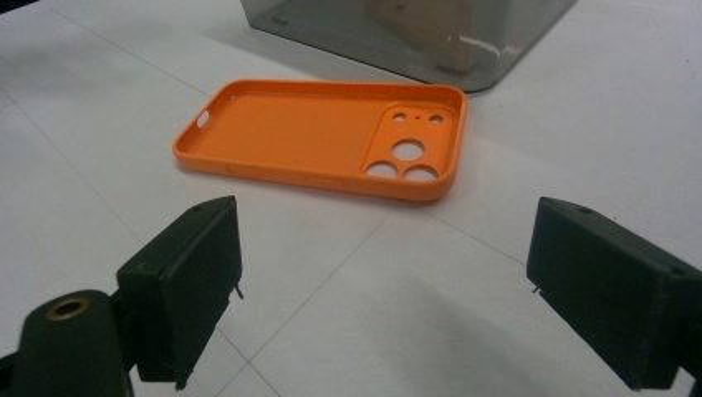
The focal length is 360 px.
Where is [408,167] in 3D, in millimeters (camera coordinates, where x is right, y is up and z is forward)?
(28, 15, 175)

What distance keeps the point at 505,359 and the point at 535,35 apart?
0.673 ft

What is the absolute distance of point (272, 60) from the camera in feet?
0.875

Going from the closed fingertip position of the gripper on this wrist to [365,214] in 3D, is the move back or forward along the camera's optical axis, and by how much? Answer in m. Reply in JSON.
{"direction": "forward", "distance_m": 0.051}

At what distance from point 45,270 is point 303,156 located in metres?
0.133

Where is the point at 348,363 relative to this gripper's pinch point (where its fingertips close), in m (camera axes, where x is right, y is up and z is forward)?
(-0.009, -0.050, 0.011)

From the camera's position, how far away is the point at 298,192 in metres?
0.178

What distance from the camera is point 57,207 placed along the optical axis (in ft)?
0.639

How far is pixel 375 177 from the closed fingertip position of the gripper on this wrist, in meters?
0.051

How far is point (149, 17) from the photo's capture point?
1.164ft

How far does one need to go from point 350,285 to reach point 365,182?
0.047 meters

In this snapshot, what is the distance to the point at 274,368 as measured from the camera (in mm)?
125

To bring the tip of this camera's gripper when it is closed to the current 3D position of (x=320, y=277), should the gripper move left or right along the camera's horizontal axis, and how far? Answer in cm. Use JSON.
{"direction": "left", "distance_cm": 2.1}

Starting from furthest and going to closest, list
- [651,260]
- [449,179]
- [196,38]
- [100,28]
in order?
[100,28], [196,38], [449,179], [651,260]

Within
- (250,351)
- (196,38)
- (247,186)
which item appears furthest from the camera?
(196,38)

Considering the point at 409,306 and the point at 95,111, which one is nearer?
the point at 409,306

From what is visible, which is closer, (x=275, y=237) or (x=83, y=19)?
(x=275, y=237)

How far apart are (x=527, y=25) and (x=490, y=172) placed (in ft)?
0.334

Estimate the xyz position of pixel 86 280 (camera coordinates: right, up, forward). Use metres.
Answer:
(-0.118, -0.037, 0.160)

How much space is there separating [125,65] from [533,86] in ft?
1.011

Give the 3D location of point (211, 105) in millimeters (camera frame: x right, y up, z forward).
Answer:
(-87, 58, 224)

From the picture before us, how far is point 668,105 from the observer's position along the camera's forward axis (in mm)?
183

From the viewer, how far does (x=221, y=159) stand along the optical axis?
18.5 centimetres

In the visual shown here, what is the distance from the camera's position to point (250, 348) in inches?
5.15

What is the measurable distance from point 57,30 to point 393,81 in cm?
36.3

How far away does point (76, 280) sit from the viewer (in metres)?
0.161

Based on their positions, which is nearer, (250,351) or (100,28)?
(250,351)
